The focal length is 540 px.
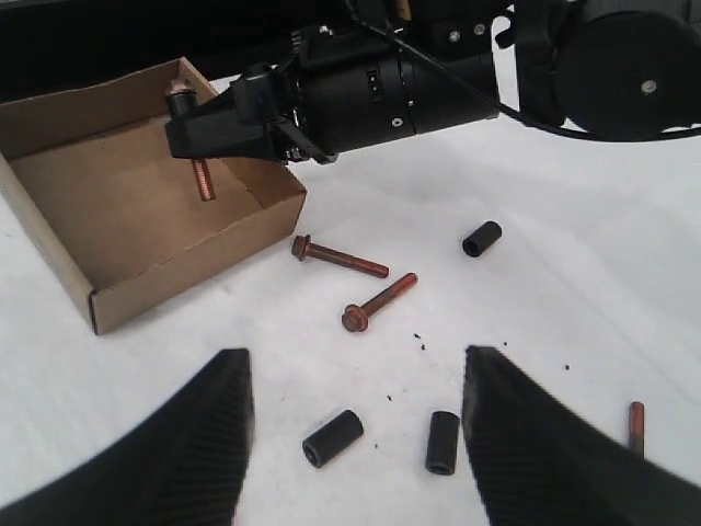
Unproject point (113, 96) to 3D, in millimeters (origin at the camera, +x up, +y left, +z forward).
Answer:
(100, 167, 382)

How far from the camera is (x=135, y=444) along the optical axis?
0.079 metres

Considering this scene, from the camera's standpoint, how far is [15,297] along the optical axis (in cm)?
32.2

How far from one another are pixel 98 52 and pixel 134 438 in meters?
0.441

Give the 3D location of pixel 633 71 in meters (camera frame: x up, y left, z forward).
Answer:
(0.077, -0.130, 0.251)

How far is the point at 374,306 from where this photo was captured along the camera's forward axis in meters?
0.378

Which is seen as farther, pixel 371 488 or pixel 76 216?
pixel 76 216

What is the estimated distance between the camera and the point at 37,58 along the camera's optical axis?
1.360ft

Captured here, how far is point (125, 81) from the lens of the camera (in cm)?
37.9

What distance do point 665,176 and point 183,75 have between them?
0.503 m

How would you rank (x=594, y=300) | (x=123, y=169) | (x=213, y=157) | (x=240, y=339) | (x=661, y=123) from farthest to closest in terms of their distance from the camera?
(x=594, y=300) → (x=123, y=169) → (x=240, y=339) → (x=213, y=157) → (x=661, y=123)

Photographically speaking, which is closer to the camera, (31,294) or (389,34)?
(389,34)

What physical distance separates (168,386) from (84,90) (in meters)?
0.202

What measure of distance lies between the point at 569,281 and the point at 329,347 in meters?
0.225

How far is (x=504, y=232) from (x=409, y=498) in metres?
0.241

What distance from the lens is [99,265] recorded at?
0.344m

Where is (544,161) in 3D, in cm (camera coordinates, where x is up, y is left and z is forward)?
(7.8, -19.5, 54.7)

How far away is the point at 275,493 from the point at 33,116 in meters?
0.277

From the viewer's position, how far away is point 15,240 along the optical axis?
1.120 feet

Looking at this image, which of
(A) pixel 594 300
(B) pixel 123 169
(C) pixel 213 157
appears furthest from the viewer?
(A) pixel 594 300

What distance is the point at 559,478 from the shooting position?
0.232ft

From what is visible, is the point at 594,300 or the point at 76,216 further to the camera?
the point at 594,300

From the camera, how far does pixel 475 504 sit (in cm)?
32.8
